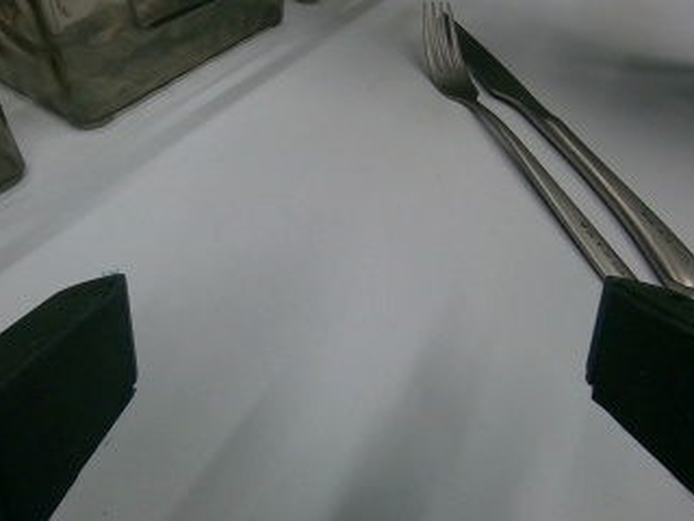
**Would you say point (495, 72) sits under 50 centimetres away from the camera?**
Yes.

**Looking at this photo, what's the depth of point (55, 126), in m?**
0.190 metres or so.

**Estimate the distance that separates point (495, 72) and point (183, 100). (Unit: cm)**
I get 17.2 centimetres.

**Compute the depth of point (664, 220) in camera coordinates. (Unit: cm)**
Its depth is about 21.8 centimetres.

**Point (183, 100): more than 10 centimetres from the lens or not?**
Yes.

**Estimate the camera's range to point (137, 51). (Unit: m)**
Its depth is about 0.192 metres.

